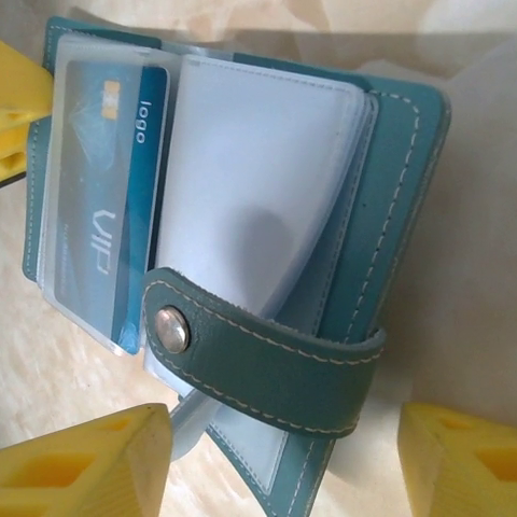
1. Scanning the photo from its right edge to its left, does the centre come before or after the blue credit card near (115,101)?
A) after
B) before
B)
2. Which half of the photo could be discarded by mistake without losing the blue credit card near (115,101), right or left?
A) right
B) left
A)
